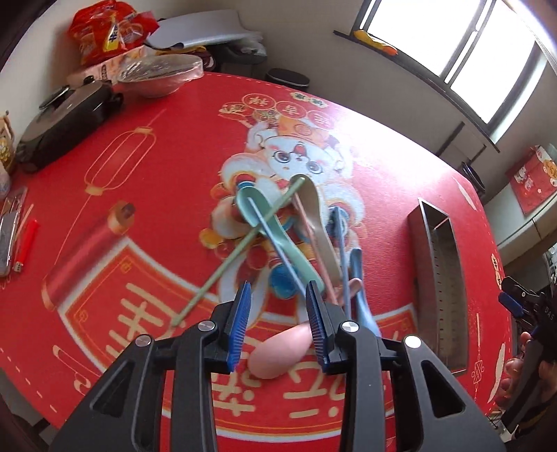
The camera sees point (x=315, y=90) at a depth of 105 cm.
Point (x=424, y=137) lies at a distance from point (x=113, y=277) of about 169 cm.
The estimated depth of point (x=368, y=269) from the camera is 25 cm.
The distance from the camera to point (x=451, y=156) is 116 cm.
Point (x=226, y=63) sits 78 cm from the camera.
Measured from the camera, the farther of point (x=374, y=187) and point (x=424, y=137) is point (x=424, y=137).
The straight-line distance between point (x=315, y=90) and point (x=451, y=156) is 114 cm.
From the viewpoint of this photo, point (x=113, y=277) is 17 cm away.
